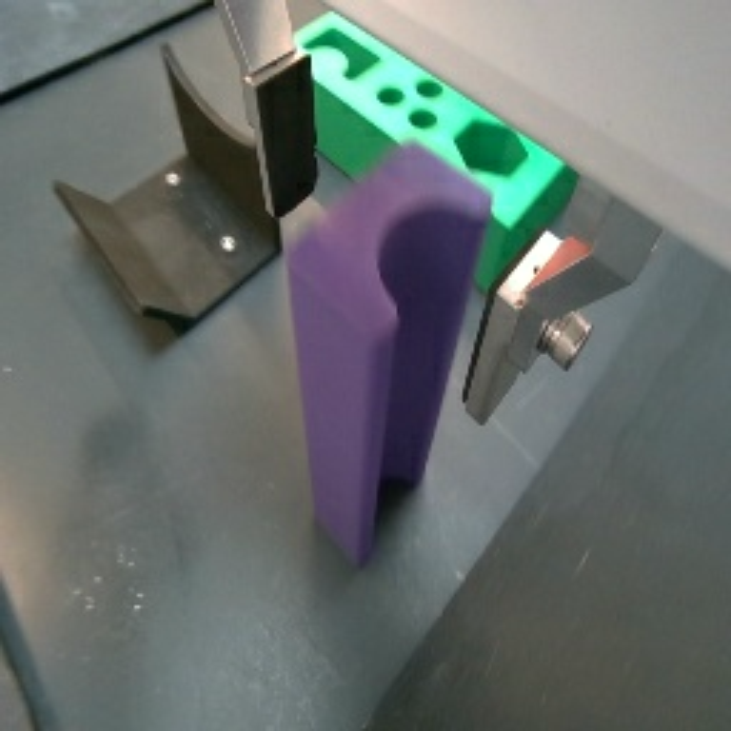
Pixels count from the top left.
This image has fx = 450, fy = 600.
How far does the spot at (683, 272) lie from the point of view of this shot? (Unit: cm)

approx. 31.2cm

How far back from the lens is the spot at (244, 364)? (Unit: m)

approx. 0.290m

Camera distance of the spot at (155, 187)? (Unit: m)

approx. 0.353m

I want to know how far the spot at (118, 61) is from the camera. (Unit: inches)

approx. 17.6in

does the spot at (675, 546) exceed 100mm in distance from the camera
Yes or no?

yes

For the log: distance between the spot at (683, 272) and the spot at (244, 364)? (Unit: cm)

approx. 30.9cm

